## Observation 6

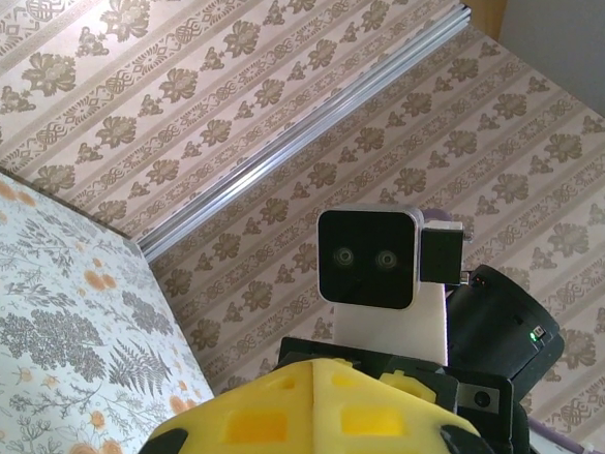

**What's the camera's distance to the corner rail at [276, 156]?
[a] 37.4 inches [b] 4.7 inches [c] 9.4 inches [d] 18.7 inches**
a

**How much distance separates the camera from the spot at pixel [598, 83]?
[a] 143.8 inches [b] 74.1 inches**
b

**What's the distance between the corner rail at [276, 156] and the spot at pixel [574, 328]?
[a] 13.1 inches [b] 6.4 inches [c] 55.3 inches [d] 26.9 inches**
d

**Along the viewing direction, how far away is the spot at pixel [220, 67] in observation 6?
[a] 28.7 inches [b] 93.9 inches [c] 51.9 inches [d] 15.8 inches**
a

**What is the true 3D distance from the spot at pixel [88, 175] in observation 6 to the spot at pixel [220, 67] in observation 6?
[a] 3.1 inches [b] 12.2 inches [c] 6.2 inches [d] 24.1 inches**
b

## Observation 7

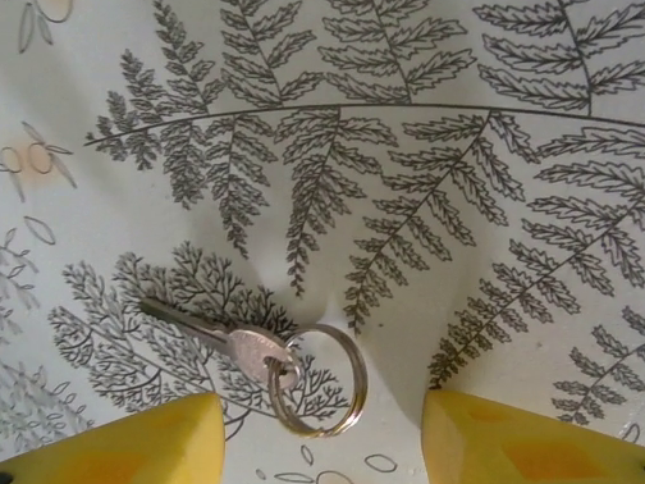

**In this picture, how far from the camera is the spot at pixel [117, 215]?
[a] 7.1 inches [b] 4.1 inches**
b

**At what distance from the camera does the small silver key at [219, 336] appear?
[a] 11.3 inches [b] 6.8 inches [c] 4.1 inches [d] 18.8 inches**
c

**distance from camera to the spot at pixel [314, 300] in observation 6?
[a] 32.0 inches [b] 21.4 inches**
a

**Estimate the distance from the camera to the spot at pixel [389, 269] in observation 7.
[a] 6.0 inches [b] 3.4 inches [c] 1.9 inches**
b

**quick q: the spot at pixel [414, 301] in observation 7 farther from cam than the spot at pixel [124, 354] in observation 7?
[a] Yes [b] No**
b

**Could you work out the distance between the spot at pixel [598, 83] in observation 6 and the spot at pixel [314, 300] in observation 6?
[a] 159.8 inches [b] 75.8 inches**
b

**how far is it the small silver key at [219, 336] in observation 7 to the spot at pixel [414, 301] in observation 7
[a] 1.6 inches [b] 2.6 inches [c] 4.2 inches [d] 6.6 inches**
a

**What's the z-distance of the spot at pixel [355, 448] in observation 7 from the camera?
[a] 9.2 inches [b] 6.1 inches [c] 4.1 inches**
c

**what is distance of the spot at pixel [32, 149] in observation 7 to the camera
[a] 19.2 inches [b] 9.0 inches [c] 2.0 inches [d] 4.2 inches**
d

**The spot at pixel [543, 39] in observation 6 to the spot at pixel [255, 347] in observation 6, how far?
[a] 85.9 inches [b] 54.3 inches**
a

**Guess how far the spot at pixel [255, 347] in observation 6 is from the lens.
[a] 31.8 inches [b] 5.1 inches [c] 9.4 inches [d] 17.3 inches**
a

